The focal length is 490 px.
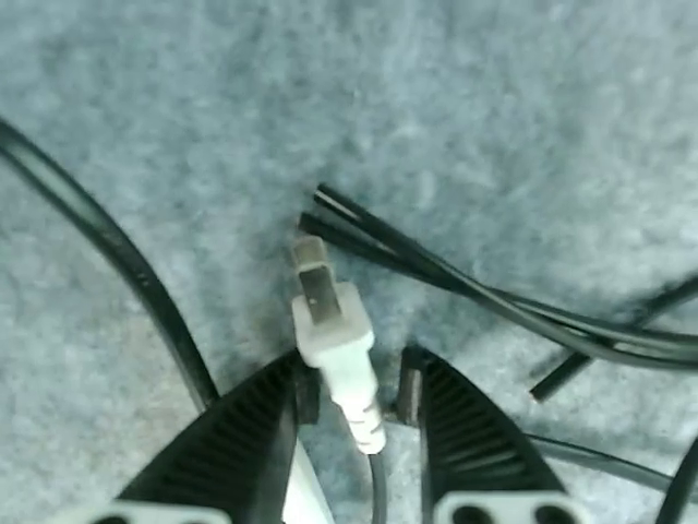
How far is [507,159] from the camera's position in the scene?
0.341 ft

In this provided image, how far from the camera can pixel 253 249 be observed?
10.5cm

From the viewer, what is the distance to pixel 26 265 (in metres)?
0.102

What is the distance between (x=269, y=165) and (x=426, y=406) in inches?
2.26

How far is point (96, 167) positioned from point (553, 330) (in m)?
0.102

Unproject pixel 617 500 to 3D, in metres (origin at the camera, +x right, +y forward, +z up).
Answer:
(0.073, 0.141, -0.068)

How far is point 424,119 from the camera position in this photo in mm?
99

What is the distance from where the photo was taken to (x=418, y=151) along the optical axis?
102mm

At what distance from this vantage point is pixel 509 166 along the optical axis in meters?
0.105

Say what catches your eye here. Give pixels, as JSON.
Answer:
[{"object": "black cords", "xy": [458, 280]}]

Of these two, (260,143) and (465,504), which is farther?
(260,143)

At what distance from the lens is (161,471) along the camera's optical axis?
3.22 inches

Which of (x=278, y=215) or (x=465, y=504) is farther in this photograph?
(x=278, y=215)

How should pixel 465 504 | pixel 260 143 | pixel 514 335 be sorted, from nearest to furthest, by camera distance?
pixel 465 504
pixel 260 143
pixel 514 335

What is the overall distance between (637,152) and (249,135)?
0.270ft

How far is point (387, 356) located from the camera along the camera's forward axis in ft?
0.385

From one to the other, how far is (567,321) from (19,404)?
127 mm

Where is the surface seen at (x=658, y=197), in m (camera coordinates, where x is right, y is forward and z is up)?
(0.067, 0.111, 0.015)
